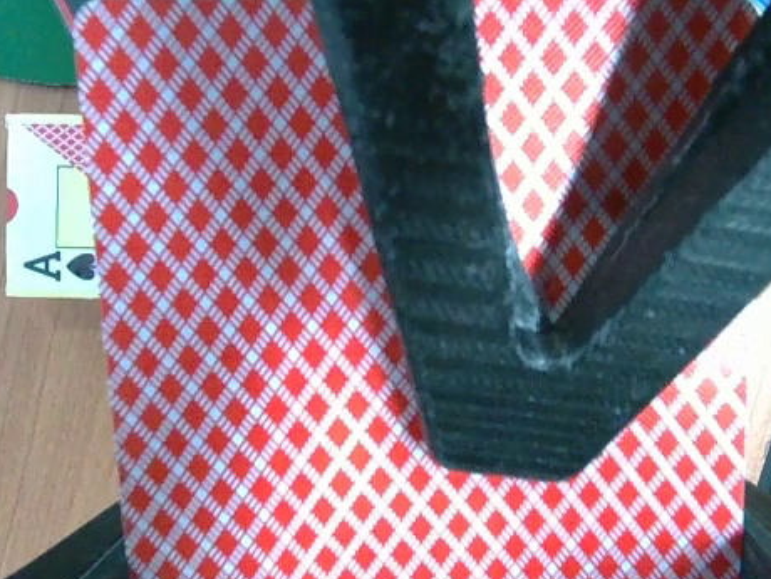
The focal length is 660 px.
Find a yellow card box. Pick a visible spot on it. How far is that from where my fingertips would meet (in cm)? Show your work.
Where the fingertips would meet: pixel (447, 493), depth ≈ 9.5 cm
Yellow card box: pixel (49, 203), depth ≈ 22.8 cm
Forward = object depth − fingertip depth = 22.8 − 9.5 = 13.3 cm
Right of the fingertips ≈ -13.9 cm
Down from the fingertips ≈ -5.3 cm
Total distance = √(forward² + right² + down²) = √(13.3² + (-13.9)² + (-5.3)²) = 20.0 cm
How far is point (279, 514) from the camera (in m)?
0.064
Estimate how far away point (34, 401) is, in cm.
25.1
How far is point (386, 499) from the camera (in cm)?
6.5
